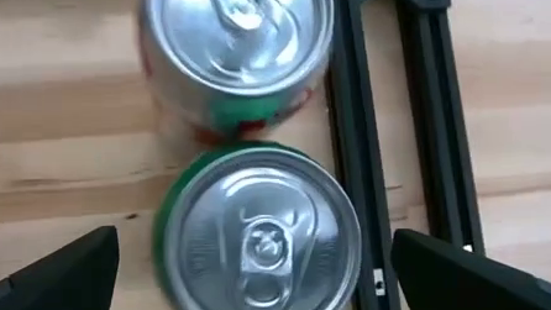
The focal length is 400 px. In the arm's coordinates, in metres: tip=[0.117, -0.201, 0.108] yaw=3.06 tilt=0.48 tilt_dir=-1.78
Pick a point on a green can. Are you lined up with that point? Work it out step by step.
Green can: at (257, 248)
Spot straight below the gripper: (266, 241)
Gap right in the image ≈ -0.003 m
Gap up in the image ≈ -0.002 m
Image right, in the arm's axes = (cos(yaw), sin(yaw)) = (cos(3.06), sin(3.06)) = (-0.997, 0.082)
Image up, in the arm's axes = (-sin(yaw), cos(yaw)) = (-0.082, -0.997)
Move = gap right * image right + gap up * image up = -0.003 * (-0.997, 0.082) + (-0.002) * (-0.082, -0.997) = (0.003, 0.002) m
New position = tip + move = (0.117, -0.201) + (0.003, 0.002) = (0.120, -0.199) m
Distance to move = sqrt(0.003^2 + 0.002^2) = 0.004 m
Lined up (within 0.02 m)? 0.004 < 0.02, so yes
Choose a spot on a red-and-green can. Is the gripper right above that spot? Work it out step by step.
Red-and-green can: at (239, 26)
Spot straight below the gripper: (266, 241)
Gap right in the image ≈ -0.008 m
Gap up in the image ≈ 0.060 m
Image right, in the arm's axes = (cos(yaw), sin(yaw)) = (cos(3.06), sin(3.06)) = (-0.997, 0.082)
Image up, in the arm's axes = (-sin(yaw), cos(yaw)) = (-0.082, -0.997)
Move = gap right * image right + gap up * image up = -0.008 * (-0.997, 0.082) + 0.060 * (-0.082, -0.997) = (0.003, -0.060) m
New position = tip + move = (0.117, -0.201) + (0.003, -0.060) = (0.120, -0.261) m
Distance to move = sqrt(0.003^2 + (-0.060)^2) = 0.060 m
Lined up (within 0.02 m)? 0.060 >= 0.02, so no
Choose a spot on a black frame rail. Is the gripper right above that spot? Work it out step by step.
Black frame rail: at (381, 200)
Spot straight below the gripper: (266, 241)
Gap right in the image ≈ 0.083 m
Gap up in the image ≈ 0.017 m
Image right, in the arm's axes = (cos(yaw), sin(yaw)) = (cos(3.06), sin(3.06)) = (-0.997, 0.082)
Image up, in the arm's axes = (-sin(yaw), cos(yaw)) = (-0.082, -0.997)
Move = gap right * image right + gap up * image up = 0.083 * (-0.997, 0.082) + 0.017 * (-0.082, -0.997) = (-0.084, -0.010) m
New position = tip + move = (0.117, -0.201) + (-0.084, -0.010) = (0.033, -0.211) m
Distance to move = sqrt((-0.084)^2 + (-0.010)^2) = 0.085 m
Lined up (within 0.02 m)? 0.085 >= 0.02, so no
